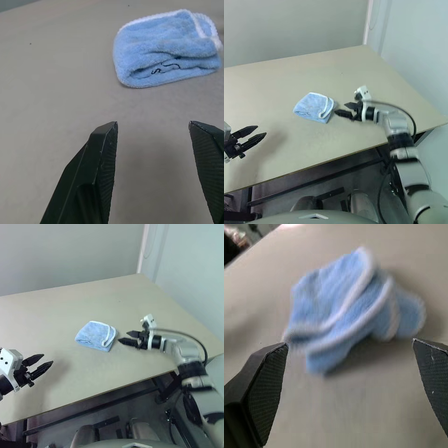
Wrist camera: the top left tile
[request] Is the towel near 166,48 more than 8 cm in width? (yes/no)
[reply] Yes
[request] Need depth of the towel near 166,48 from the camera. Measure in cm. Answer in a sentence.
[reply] The distance from the camera to the towel near 166,48 is 21.0 cm.
